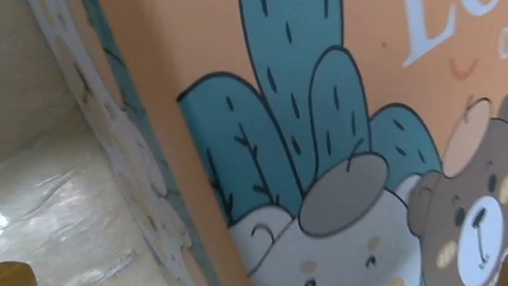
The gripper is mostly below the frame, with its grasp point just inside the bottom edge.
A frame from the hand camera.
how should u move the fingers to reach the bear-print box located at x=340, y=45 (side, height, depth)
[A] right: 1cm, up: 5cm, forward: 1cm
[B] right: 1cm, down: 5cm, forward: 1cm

A

